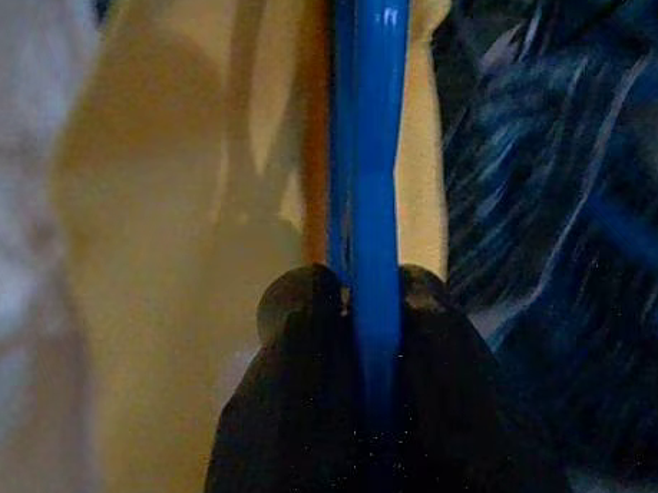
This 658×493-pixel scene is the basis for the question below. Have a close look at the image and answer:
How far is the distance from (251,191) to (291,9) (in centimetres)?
4.6

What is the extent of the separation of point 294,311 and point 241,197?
0.078 meters

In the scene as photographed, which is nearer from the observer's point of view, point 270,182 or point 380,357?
point 380,357

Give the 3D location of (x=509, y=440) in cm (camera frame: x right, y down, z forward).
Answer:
(1.9, 2.1, 6.2)

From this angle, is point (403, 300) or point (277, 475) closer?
point (277, 475)

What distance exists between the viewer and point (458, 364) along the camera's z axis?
69 mm

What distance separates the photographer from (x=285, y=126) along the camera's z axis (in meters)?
0.143

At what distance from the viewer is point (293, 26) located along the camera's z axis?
0.129 metres

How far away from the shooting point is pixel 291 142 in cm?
14.4

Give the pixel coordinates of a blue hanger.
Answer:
[370,142]

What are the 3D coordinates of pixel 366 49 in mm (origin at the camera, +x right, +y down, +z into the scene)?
(5, -26, 78)

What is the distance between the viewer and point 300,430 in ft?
0.204

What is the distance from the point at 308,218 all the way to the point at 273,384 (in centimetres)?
8.3

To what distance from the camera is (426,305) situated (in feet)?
0.257

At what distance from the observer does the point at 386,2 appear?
78 mm

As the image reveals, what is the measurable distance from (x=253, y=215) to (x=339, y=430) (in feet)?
0.313

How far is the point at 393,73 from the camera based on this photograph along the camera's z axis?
0.079 m
